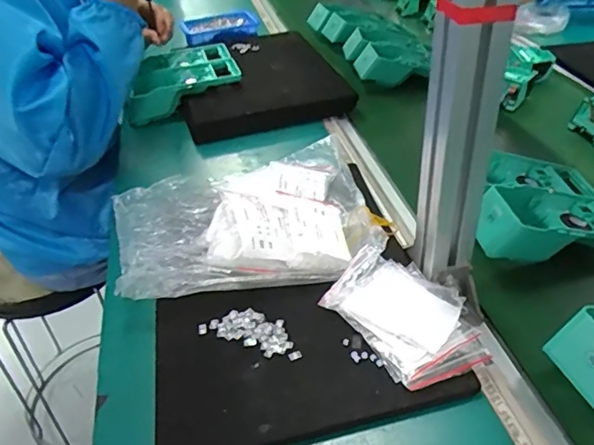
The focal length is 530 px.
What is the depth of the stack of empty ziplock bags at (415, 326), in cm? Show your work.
Edge pixels: (364, 246), (484, 365)
Real size ≈ 14.6 cm
Size in pixels = √((484 - 364)² + (365 - 246)²) = 169 px
Depth = focal length × real size / size in pixels = 530 × 14.6 / 169 = 45.8 cm
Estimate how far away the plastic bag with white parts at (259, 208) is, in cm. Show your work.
Edge pixels: (119, 248), (365, 201)
Real size ≈ 27.0 cm
Size in pixels = √((365 - 119)² + (248 - 201)²) = 250 px
Depth = focal length × real size / size in pixels = 530 × 27.0 / 250 = 57.2 cm
